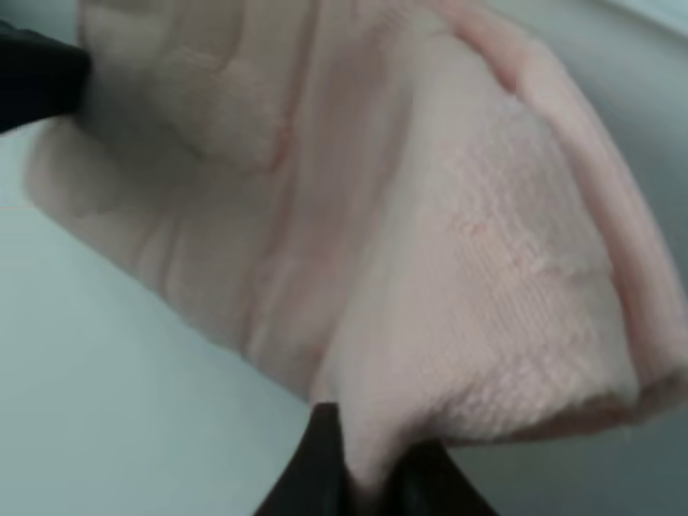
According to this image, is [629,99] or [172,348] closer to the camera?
[629,99]

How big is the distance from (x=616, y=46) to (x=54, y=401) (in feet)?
0.756

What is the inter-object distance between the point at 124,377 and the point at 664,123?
0.192 m

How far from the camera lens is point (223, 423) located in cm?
22.0

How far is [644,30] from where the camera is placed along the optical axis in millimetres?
155

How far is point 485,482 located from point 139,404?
4.95 inches

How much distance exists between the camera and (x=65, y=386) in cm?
25.2

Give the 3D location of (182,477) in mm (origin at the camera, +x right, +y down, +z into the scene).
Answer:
(-55, 75, 227)

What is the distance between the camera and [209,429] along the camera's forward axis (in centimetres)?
22.3

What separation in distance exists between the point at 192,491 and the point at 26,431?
88mm

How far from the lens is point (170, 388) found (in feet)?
0.752

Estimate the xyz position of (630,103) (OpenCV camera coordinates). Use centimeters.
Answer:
(7.0, -3.9, 15.9)

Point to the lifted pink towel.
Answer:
[452, 278]

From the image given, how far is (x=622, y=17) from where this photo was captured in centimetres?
15.7

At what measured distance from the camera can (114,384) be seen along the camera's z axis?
9.48 inches

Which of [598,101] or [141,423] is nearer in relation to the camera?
[598,101]

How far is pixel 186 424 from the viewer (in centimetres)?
22.8
